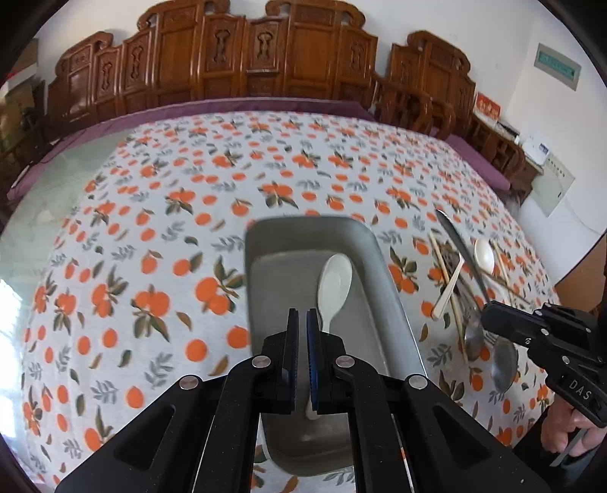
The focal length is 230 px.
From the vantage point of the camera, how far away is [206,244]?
252 millimetres

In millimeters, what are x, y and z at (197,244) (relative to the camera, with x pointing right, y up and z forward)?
(-121, 16, 250)

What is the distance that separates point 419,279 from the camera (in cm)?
26.3

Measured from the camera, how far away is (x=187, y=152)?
0.371m

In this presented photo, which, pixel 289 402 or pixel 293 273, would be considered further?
pixel 293 273

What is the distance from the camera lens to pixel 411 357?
159 mm

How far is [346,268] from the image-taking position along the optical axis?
0.225m

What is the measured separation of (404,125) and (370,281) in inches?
33.62

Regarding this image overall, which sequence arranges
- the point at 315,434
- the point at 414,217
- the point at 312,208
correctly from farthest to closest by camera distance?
the point at 414,217, the point at 312,208, the point at 315,434

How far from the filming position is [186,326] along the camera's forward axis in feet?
0.632

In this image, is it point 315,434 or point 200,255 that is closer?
point 315,434

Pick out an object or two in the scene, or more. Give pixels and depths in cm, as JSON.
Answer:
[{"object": "grey metal tray", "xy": [383, 281], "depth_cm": 20.3}, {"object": "white spoon", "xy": [334, 284], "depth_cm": 22.0}]

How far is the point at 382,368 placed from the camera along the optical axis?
0.193 m

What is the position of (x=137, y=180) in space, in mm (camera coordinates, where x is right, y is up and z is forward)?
(-283, 133, 310)

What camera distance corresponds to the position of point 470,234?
0.341 m

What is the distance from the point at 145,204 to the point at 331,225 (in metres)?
0.267

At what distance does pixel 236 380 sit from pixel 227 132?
19.61 inches

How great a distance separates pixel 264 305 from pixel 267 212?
5.12 inches
